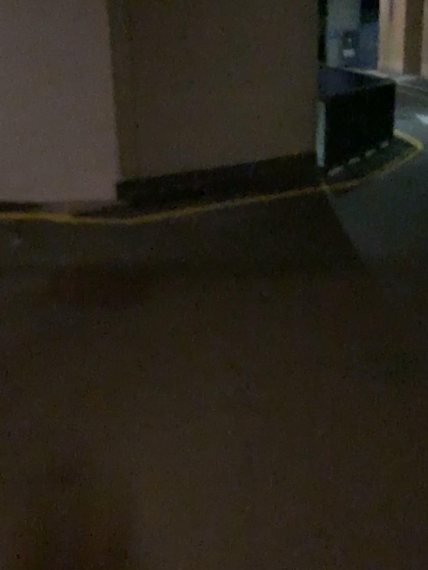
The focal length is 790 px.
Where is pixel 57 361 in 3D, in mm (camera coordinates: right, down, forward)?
(-779, 382, 3921)

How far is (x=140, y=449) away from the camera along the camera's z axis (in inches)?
120

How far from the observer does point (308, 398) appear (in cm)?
346

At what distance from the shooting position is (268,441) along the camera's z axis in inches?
121

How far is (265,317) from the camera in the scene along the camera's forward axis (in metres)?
4.49

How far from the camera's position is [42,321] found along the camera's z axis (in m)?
4.47

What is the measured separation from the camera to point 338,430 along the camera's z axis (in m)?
3.15

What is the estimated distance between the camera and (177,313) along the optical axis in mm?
4588

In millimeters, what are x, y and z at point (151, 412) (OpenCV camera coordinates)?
(-265, 547, 3368)

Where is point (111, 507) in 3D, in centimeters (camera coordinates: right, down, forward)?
(-34, 75, 265)

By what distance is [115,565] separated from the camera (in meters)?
2.35

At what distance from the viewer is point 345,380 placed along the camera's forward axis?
11.9ft
